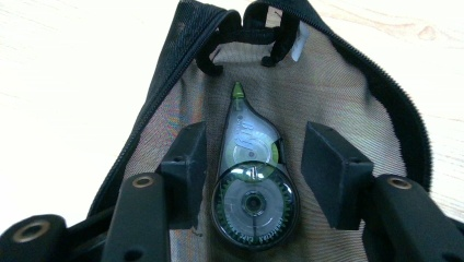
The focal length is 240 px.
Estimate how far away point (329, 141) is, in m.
0.082
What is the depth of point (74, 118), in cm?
16.8
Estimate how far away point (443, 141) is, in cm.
15.1
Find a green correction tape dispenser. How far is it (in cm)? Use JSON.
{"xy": [255, 206], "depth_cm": 10.9}
